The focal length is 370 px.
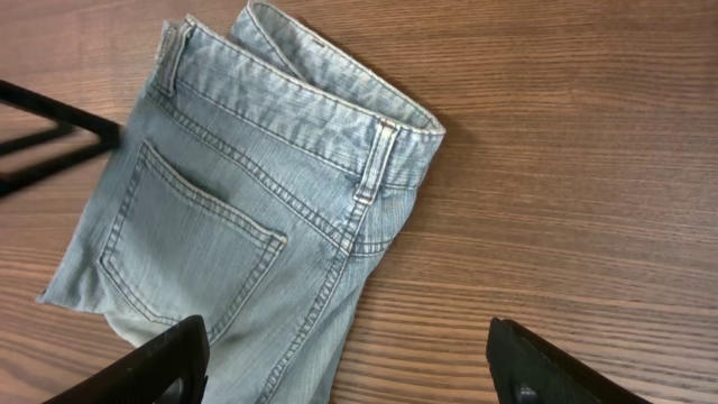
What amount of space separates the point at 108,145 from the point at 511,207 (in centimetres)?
25.3

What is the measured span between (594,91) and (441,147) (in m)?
0.10

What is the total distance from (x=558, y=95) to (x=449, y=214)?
0.341 ft

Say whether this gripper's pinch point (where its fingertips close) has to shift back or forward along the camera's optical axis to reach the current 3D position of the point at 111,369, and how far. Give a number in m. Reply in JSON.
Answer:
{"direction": "back", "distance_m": 0.031}

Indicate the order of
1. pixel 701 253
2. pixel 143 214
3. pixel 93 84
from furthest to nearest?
pixel 93 84, pixel 143 214, pixel 701 253

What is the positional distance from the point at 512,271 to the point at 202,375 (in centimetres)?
21.0

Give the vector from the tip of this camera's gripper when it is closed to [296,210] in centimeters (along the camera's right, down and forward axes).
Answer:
(-3.9, -2.9, 14.7)

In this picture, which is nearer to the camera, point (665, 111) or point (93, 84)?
point (665, 111)

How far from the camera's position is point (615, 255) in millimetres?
229

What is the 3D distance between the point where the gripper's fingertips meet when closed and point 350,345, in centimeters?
19.3

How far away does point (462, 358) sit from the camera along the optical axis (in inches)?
9.98

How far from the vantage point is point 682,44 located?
0.22 metres

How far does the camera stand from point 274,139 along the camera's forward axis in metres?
0.24

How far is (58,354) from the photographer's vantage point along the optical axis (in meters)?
0.34

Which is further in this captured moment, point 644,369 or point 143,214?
point 143,214

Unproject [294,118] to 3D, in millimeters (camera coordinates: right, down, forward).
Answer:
(-39, -53, 233)

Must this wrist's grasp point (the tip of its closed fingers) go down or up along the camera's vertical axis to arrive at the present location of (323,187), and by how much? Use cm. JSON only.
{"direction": "up", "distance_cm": 4.3}

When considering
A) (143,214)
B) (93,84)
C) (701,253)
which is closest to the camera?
(701,253)

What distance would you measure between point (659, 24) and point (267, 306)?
12.06 inches

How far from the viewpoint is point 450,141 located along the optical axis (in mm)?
252

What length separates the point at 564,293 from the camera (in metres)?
0.24

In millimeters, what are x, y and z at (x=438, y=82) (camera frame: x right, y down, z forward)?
(57, -82, 253)

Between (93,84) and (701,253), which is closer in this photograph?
(701,253)

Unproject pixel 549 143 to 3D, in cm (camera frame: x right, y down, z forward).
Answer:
(12.6, -3.8, 23.7)

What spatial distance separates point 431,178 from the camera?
25.5 centimetres

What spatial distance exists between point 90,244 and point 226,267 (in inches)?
4.74

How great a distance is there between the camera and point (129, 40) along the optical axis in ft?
1.03
